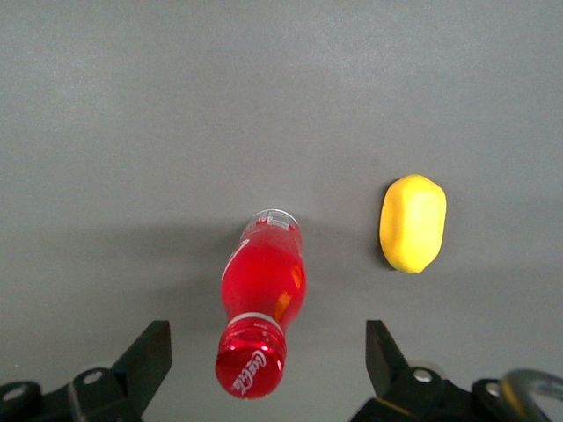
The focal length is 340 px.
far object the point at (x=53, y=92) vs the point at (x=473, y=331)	point at (x=473, y=331)
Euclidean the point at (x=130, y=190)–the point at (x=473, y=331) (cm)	35.3
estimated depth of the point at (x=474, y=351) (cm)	33.7
